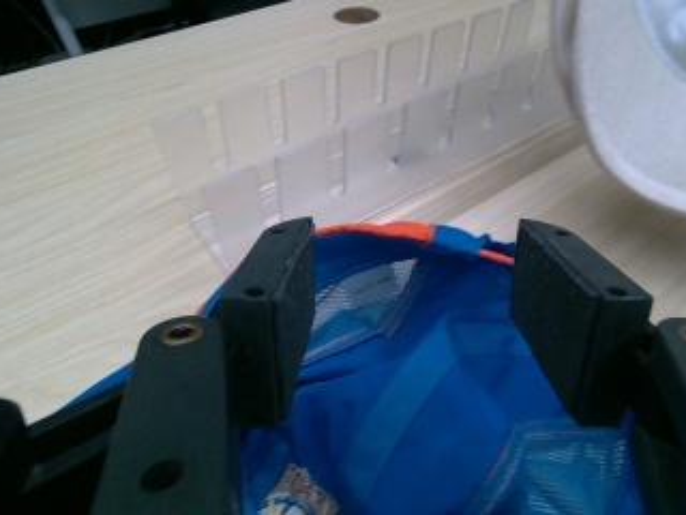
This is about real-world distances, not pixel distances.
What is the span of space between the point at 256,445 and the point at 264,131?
0.579 ft

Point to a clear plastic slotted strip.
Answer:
(361,129)

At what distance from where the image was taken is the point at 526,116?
31.6cm

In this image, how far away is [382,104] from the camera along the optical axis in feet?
1.042

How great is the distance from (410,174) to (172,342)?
8.79 inches

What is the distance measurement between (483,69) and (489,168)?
0.072 m

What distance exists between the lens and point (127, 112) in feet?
1.264

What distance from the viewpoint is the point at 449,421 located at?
15.2cm

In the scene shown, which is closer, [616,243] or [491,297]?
[491,297]

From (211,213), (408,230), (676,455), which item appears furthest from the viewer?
(211,213)

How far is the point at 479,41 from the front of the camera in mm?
342

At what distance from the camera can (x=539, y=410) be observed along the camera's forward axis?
19.1cm

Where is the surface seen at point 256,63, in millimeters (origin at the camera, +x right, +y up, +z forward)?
(-78, 178, 435)

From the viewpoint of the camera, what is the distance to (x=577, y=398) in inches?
3.18

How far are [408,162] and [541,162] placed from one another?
4.31 inches

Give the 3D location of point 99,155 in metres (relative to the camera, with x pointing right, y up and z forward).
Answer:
(-0.172, 0.073, 0.347)

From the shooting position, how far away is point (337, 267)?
0.693 feet

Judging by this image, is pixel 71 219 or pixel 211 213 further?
pixel 71 219
